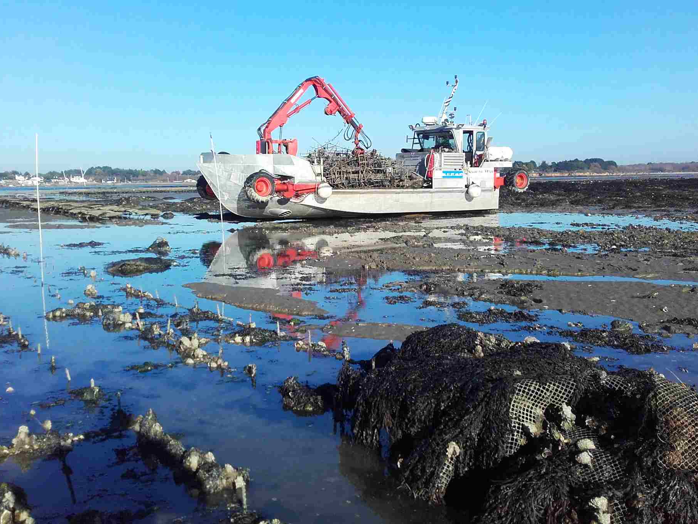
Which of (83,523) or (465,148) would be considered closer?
(83,523)

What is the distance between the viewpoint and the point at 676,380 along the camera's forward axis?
22.7 feet

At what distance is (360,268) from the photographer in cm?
1465

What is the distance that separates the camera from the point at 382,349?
7.43 metres

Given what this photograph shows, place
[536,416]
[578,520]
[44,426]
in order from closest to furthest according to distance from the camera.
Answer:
1. [578,520]
2. [536,416]
3. [44,426]

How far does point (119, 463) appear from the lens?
5.57 m

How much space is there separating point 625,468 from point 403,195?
2179 centimetres

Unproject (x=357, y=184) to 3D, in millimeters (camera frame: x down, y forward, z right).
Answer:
(-3348, 24935, 370)

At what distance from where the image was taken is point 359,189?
80.5ft

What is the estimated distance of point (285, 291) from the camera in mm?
12256

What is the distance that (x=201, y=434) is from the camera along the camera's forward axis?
6.13 metres

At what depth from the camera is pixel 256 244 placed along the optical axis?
63.9ft

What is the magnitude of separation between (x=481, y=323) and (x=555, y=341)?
73.3 inches

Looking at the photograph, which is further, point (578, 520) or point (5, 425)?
point (5, 425)

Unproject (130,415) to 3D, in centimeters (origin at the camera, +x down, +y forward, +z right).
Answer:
(174, 656, -248)

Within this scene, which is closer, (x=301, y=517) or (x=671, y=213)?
(x=301, y=517)

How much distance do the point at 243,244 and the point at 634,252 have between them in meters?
12.1

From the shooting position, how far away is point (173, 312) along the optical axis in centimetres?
1081

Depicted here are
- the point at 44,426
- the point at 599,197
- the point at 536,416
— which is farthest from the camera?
the point at 599,197

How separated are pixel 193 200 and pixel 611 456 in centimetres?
4473

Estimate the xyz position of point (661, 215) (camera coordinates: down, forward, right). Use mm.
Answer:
(-2181, 26919, 14691)

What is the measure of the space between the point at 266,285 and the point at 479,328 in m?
5.36

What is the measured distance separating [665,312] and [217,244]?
14.6 meters
